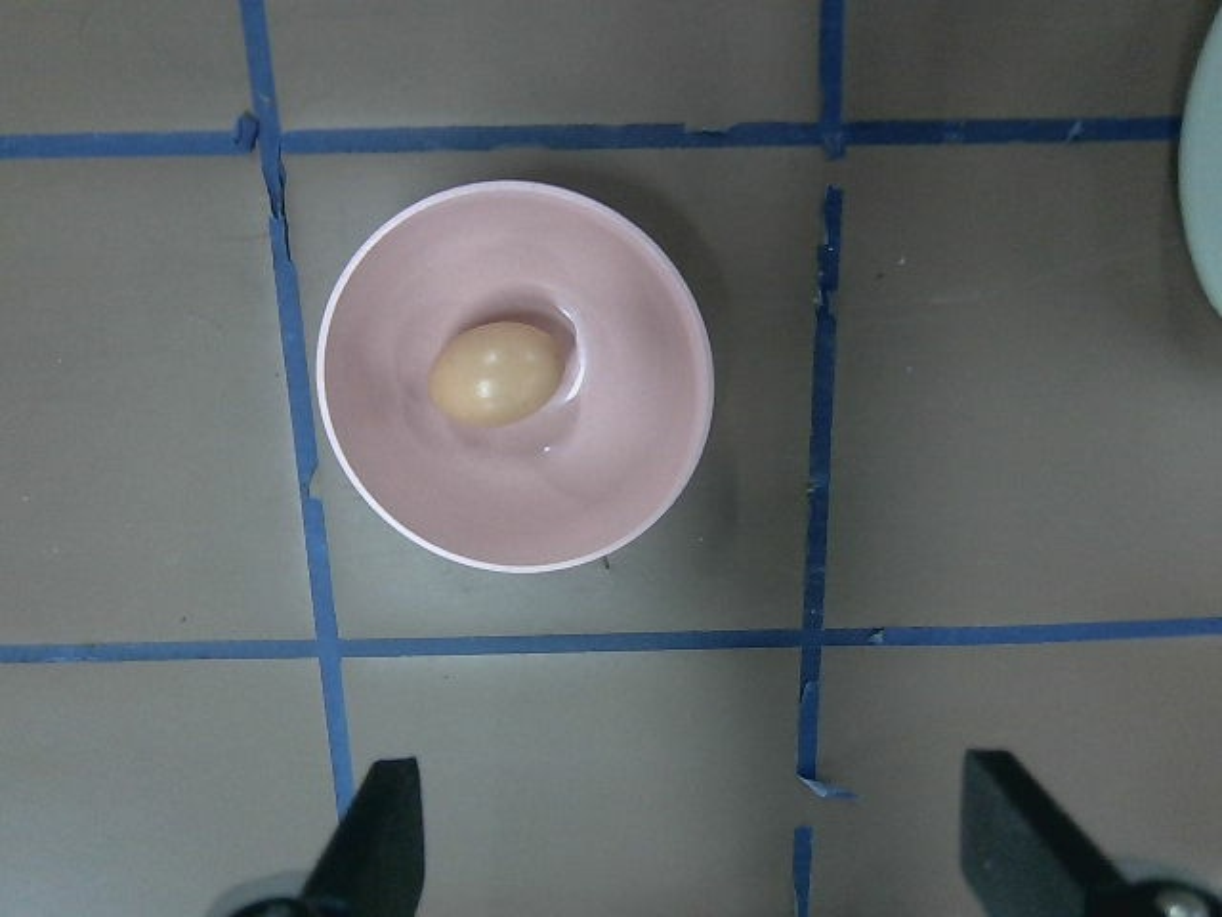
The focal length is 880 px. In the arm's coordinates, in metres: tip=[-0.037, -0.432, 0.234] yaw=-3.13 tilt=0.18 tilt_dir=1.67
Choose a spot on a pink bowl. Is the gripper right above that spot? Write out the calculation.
Pink bowl: pixel (548, 491)
Going straight down, the gripper lands at: (637, 458)
Error right in the picture ≈ -0.037 m
Error up in the picture ≈ -0.016 m
Picture right, in the arm's axes = (cos(yaw), sin(yaw)) = (cos(-3.13), sin(-3.13)) = (-1.000, -0.012)
Picture up, in the arm's axes = (-sin(yaw), cos(yaw)) = (0.012, -1.000)
Move = error right * picture right + error up * picture up = -0.037 * (-1.000, -0.012) + (-0.016) * (0.012, -1.000) = (0.037, 0.016) m
Goal = tip + move = (-0.037, -0.432) + (0.037, 0.016) = (0.000, -0.416) m
Distance to move = sqrt(0.037^2 + 0.016^2) = 0.040 m
Lined up (within 0.02 m)? 0.040 >= 0.02, so no
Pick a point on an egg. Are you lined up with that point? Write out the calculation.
Egg: pixel (499, 371)
Going straight down, the gripper lands at: (637, 458)
Error right in the picture ≈ -0.055 m
Error up in the picture ≈ 0.039 m
Picture right, in the arm's axes = (cos(yaw), sin(yaw)) = (cos(-3.13), sin(-3.13)) = (-1.000, -0.012)
Picture up, in the arm's axes = (-sin(yaw), cos(yaw)) = (0.012, -1.000)
Move = error right * picture right + error up * picture up = -0.055 * (-1.000, -0.012) + 0.039 * (0.012, -1.000) = (0.055, -0.038) m
Goal = tip + move = (-0.037, -0.432) + (0.055, -0.038) = (0.018, -0.470) m
Distance to move = sqrt(0.055^2 + (-0.038)^2) = 0.067 m
Lined up (within 0.02 m)? 0.067 >= 0.02, so no
